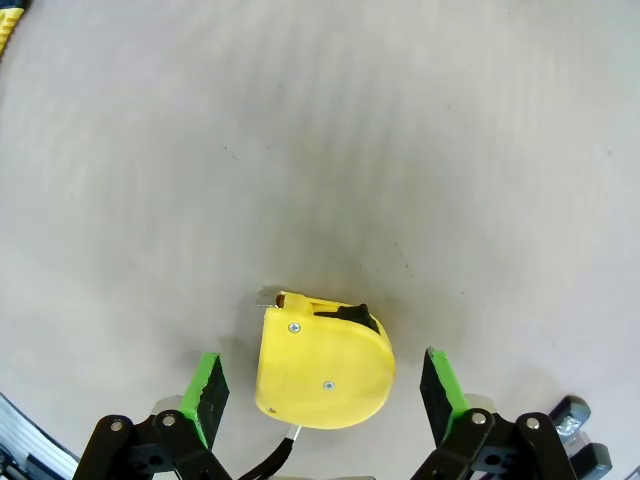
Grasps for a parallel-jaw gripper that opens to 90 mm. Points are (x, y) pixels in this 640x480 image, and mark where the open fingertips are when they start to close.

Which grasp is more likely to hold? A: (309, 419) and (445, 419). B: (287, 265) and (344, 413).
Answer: B

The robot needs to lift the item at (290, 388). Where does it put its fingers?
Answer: [[237, 341], [408, 365]]

